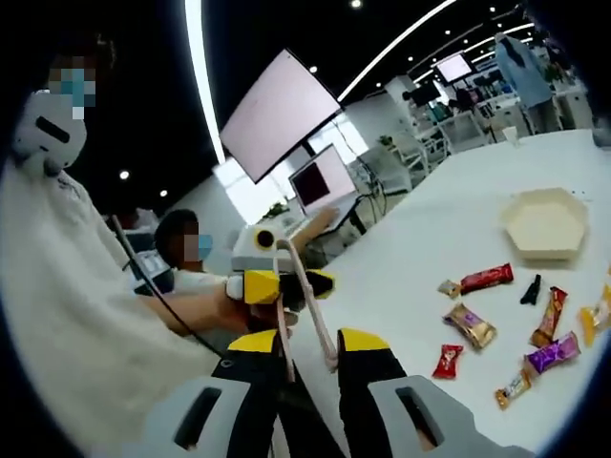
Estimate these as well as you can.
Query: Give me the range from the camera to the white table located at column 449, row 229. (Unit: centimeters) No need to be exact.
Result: Roughly 40 cm from the viewpoint.
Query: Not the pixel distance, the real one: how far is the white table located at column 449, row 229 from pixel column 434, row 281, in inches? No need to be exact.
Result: Estimated: 7 in.
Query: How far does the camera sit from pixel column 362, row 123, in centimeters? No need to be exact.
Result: 428 cm.
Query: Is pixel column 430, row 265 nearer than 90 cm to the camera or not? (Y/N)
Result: Y.
